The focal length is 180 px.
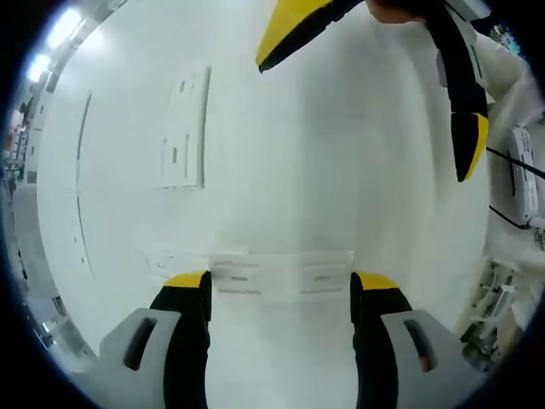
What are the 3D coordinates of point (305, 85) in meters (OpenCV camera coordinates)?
(0.019, -0.085, 0.114)

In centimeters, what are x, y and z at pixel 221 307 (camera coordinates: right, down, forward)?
(-4.9, 9.1, 12.9)

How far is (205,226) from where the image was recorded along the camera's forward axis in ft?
0.405

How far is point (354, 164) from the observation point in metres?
0.118

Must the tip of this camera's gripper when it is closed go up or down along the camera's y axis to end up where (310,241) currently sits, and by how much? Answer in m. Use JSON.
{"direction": "up", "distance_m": 0.022}

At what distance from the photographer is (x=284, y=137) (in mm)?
117

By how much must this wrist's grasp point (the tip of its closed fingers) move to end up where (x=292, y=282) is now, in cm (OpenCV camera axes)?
(1.2, 1.1, 0.1)

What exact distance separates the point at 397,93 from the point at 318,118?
0.273 feet

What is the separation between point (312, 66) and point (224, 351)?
27.9 centimetres

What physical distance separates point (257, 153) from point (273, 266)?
80 millimetres

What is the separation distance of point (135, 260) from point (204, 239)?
3.60 inches

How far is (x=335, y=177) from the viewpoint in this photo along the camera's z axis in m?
0.119

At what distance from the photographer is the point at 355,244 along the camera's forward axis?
0.122m

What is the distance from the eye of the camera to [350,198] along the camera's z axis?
4.71 inches

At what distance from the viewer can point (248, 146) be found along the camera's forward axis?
11.8 cm

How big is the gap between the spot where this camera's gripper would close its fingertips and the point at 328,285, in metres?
0.043

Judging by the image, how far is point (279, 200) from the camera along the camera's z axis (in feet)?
0.396

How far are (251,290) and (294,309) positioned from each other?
3.8cm

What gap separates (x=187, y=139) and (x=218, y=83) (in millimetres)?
50

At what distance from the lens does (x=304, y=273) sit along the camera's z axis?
4.90 inches

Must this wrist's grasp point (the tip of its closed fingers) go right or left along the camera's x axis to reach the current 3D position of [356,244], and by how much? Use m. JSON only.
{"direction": "right", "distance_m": 0.059}

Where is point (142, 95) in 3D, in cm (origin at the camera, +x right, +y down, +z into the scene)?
(-13.5, -10.5, 11.6)
